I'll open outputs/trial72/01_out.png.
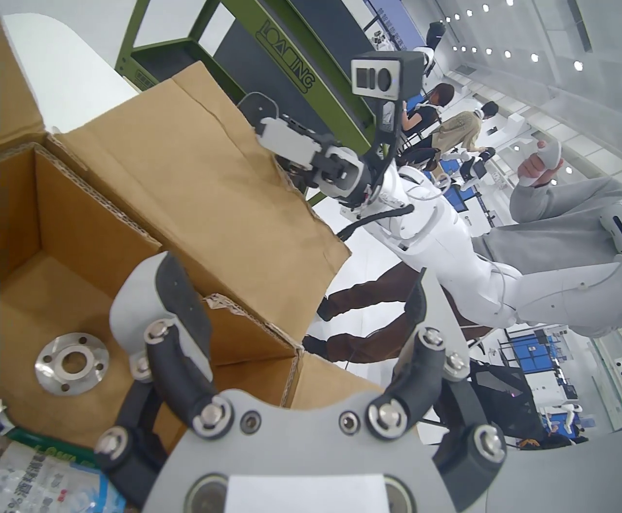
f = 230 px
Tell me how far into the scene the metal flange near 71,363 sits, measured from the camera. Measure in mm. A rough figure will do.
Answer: 193 mm
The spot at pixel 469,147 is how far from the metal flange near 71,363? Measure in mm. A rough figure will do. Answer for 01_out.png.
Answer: 3648 mm
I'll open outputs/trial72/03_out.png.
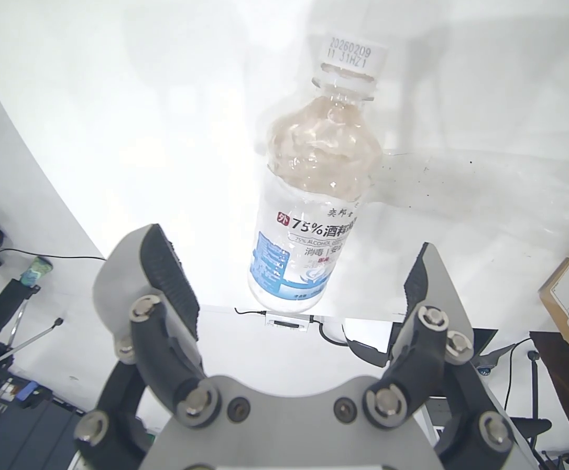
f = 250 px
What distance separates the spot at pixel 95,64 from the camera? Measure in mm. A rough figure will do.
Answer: 156 mm
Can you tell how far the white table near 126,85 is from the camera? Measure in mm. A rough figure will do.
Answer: 163 mm
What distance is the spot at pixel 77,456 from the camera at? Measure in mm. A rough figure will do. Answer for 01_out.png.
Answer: 162 mm
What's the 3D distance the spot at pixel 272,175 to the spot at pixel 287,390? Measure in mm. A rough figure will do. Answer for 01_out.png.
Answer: 188 mm
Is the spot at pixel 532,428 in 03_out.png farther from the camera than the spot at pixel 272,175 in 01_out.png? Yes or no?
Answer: yes
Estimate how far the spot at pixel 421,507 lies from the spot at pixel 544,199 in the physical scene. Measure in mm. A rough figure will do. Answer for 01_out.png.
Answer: 964 mm
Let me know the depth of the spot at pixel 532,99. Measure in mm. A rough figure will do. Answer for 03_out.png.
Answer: 128 mm
